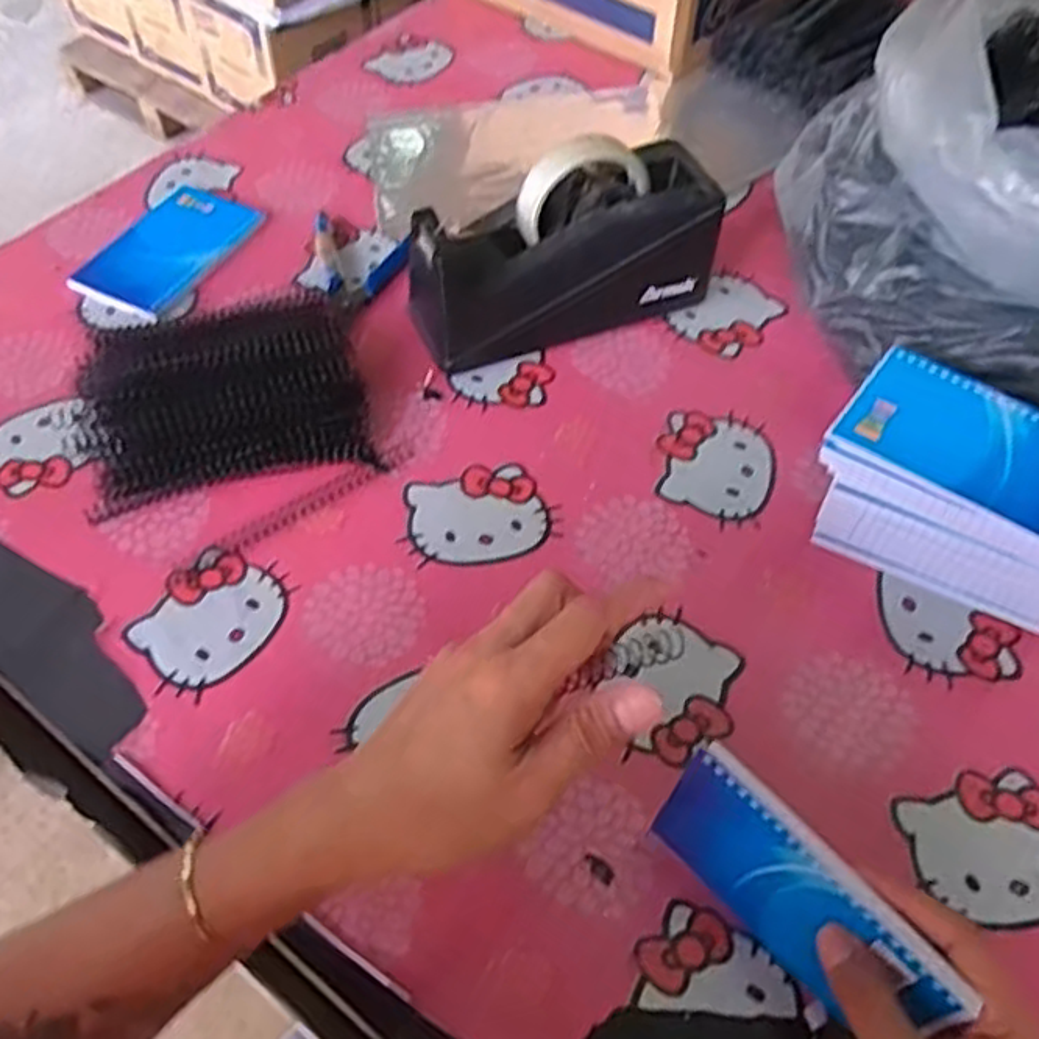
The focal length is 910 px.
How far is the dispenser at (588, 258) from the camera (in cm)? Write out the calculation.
Opposite edges: (408, 302), (724, 210)
Actual span ~ 21.6 cm
Span in pixels = sqrt((724 - 408)**2 + (302 - 210)**2) = 329 px
Depth = focal length * actual span / span in pixels = 910 * 21.6 / 329 = 59.7 cm
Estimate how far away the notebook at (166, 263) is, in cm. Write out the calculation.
Opposite edges: (67, 285), (265, 214)
Actual span ~ 15.5 cm
Span in pixels = sqrt((265 - 67)**2 + (285 - 214)**2) = 210 px
Depth = focal length * actual span / span in pixels = 910 * 15.5 / 210 = 67.2 cm
